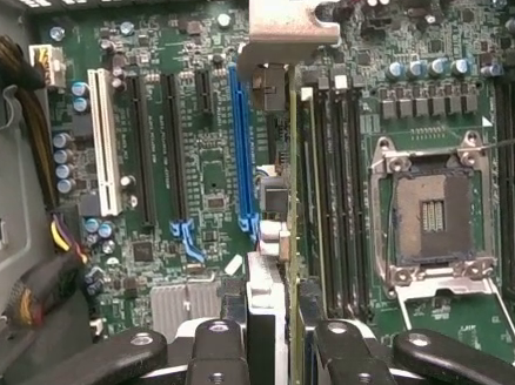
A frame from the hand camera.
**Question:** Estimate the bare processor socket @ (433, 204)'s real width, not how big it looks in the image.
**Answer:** 2.9 in

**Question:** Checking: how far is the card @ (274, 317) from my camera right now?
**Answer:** 4.9 in

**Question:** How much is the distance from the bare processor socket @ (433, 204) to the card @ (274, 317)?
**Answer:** 7.9 in

